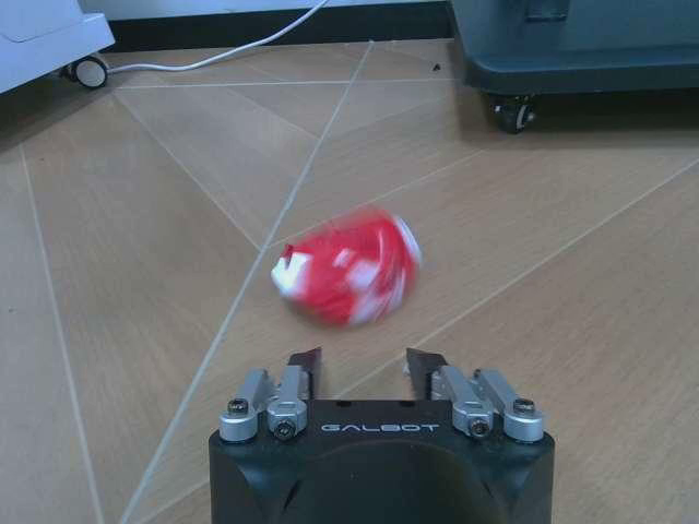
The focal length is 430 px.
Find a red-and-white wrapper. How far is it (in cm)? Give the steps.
Location: (351, 272)
Endpoints: (295, 301), (414, 239)
Span in the image = √((414 − 295)² + (301 − 239)²) = 134 px
True span ≈ 8.4 cm
Distance = focal length × true span ÷ span in the image = 430 × 8.4 ÷ 134 = 27.0 cm
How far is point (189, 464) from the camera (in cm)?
20.1
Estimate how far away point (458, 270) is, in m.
0.290
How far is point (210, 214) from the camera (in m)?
0.372
